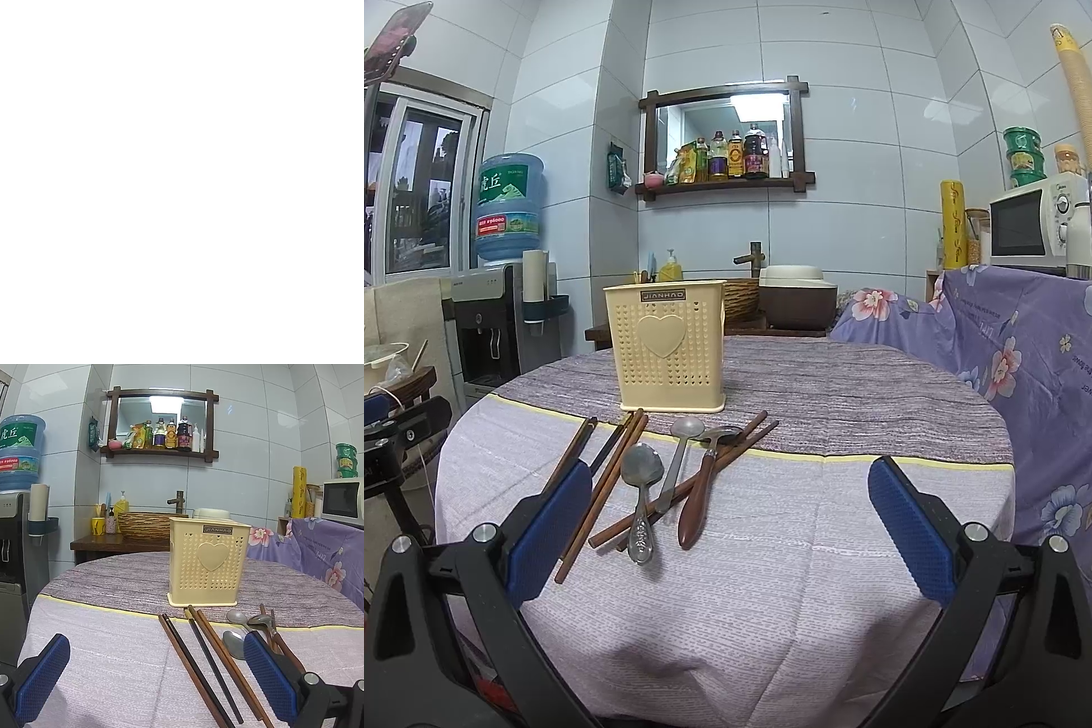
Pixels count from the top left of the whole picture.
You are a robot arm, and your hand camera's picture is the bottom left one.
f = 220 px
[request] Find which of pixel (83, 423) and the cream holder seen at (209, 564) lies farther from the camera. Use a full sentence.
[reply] Between the cream holder seen at (209, 564) and pixel (83, 423), the one that lies farther from the camera is pixel (83, 423).
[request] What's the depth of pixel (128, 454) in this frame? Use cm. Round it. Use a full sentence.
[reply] The z-distance from the camera to pixel (128, 454) is 135 centimetres.
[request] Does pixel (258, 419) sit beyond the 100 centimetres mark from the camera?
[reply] yep
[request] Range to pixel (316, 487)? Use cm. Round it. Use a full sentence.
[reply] In this image, the depth of pixel (316, 487) is roughly 120 centimetres.
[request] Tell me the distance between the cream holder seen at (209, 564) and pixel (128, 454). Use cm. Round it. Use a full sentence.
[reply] The distance separating the cream holder seen at (209, 564) and pixel (128, 454) is roughly 124 centimetres.
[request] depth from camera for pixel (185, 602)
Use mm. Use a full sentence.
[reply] The camera is separated from pixel (185, 602) by 386 millimetres.
